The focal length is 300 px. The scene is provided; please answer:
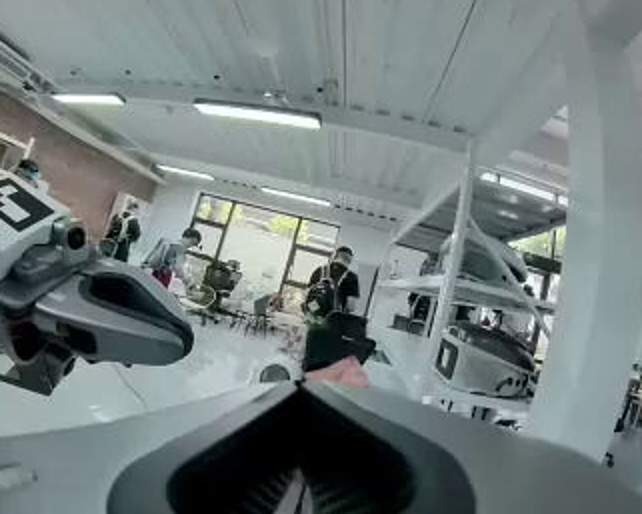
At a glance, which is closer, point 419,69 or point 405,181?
point 419,69

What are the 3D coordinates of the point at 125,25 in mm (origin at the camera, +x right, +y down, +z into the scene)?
(-1769, -2074, 2001)

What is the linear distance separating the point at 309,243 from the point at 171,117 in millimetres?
2954

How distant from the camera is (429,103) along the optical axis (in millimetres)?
2418

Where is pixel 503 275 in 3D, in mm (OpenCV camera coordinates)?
(850, 94, 1319)

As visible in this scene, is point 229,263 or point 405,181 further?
point 229,263

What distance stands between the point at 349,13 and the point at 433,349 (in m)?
2.05

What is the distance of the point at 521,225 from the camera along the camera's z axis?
5.505 feet

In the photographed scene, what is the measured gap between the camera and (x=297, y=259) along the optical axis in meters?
5.23

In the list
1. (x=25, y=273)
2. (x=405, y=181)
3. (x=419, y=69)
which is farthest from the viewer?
(x=405, y=181)

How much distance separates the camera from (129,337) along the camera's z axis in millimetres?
179

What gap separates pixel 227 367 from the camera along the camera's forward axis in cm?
363.3

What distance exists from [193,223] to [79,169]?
2.35 metres

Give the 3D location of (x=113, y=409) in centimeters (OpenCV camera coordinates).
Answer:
(-166.6, 126.7, 206.4)

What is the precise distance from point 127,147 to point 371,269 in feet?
16.17

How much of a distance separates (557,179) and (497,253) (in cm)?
303.4

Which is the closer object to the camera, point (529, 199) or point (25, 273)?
point (25, 273)

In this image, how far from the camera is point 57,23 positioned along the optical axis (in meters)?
1.91

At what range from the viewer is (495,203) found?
148.9 centimetres

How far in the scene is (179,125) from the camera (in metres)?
3.95

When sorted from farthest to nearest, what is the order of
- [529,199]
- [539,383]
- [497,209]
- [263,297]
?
[263,297] > [497,209] > [529,199] > [539,383]

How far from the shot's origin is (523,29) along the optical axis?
1.38m

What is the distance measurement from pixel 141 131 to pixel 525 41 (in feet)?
17.39
